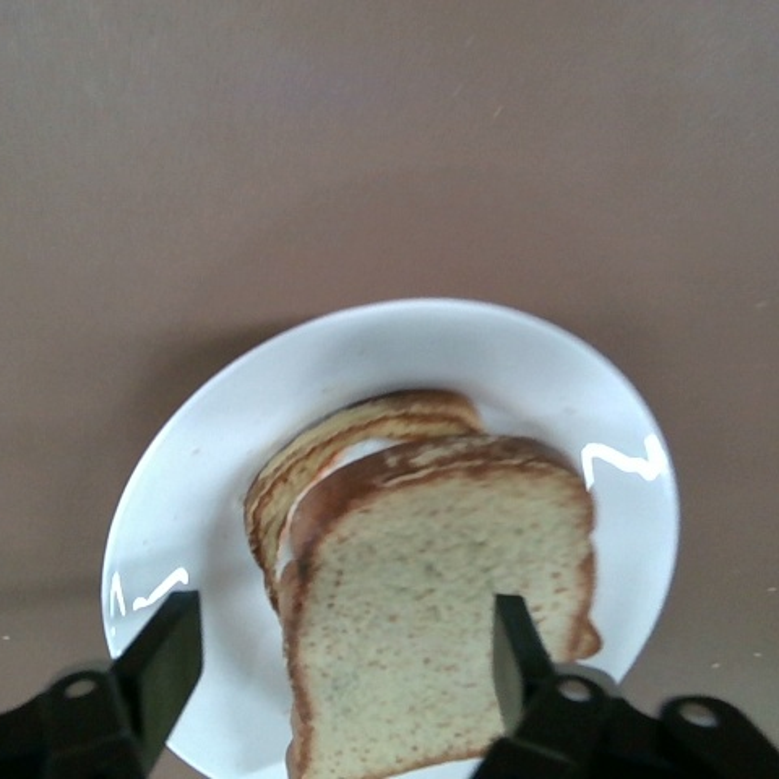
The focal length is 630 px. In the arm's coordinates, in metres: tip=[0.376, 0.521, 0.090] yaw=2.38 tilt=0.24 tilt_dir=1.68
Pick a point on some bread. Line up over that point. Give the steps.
Bread: pixel (409, 536)
Where the gripper would land: (341, 572)
Error right in the image ≈ 0.021 m
Error up in the image ≈ 0.009 m
Image right, in the arm's axes = (cos(yaw), sin(yaw)) = (cos(2.38), sin(2.38)) = (-0.724, 0.690)
Image up, in the arm's axes = (-sin(yaw), cos(yaw)) = (-0.690, -0.724)
Move = error right × image right + error up × image up = 0.021 × (-0.724, 0.690) + 0.009 × (-0.690, -0.724) = (-0.021, 0.008) m
New position = tip + move = (0.376, 0.521) + (-0.021, 0.008) = (0.355, 0.529) m
Length of the move = √((-0.021)² + 0.008²) = 0.022 m
Lined up already (within 0.02 m)? 0.022 ≥ 0.02, so no
